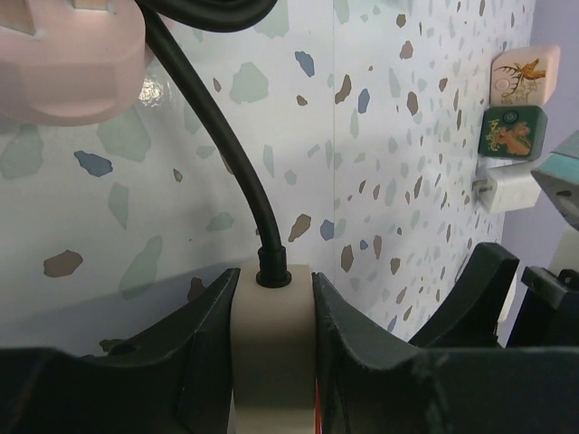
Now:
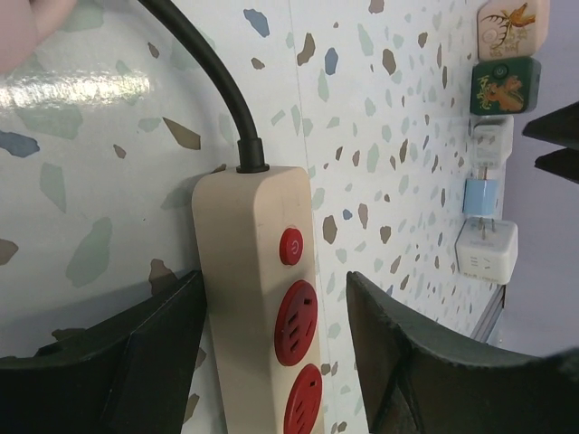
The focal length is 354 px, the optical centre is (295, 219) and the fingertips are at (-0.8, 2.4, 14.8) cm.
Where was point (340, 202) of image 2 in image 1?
[359, 232]
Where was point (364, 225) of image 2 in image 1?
[377, 256]
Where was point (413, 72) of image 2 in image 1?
[433, 114]
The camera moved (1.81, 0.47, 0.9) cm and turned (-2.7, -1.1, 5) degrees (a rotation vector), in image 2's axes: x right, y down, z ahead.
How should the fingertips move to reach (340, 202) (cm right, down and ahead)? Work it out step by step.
Same point in image 1: (359, 232)
Lens distortion: small
Corrected for the turn = (359, 232) rotated by (2.7, 1.1, -5) degrees = (366, 209)
Parallax in x = 366 − 340 = 26 px
Pixels from centre = 366 − 295 = 71 px
Depth = (focal length × move right − pixels from centre × move ahead) ÷ parallax = (354 × 1.81 − 71 × 0.9) ÷ 26 = (640.74 − 63.9) ÷ 26 = 576.84 ÷ 26 = 22.2 cm
Right of the camera = (x − centre x) × depth ÷ focal length = (340 − 295) × 22.2 ÷ 354 = 2.8 cm
Down from the camera = (y − centre y) × depth ÷ focal length = (202 − 219) × 22.2 ÷ 354 = -1.1 cm
Offset = (right, down, depth) − fingertips = (2.8, -1.1, 22.2) − (-0.8, 2.4, 14.8) = (3.6, -3.5, 7.4) cm
Between the fingers? no
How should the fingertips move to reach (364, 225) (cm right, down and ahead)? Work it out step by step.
Same point in image 1: (377, 256)
Lens distortion: small
Corrected for the turn = (377, 256) rotated by (2.7, 1.1, -5) degrees = (386, 232)
Parallax in x = 386 − 364 = 22 px
Pixels from centre = 386 − 295 = 91 px
Depth = (focal length × move right − pixels from centre × move ahead) ÷ parallax = (354 × 1.81 − 91 × 0.9) ÷ 22 = (640.74 − 81.9) ÷ 22 = 558.84 ÷ 22 = 25.4 cm
Right of the camera = (x − centre x) × depth ÷ focal length = (364 − 295) × 25.4 ÷ 354 = 5.0 cm
Down from the camera = (y − centre y) × depth ÷ focal length = (225 − 219) × 25.4 ÷ 354 = 0.4 cm
Offset = (right, down, depth) − fingertips = (5.0, 0.4, 25.4) − (-0.8, 2.4, 14.8) = (5.8, -2.0, 10.6) cm
Between the fingers? no
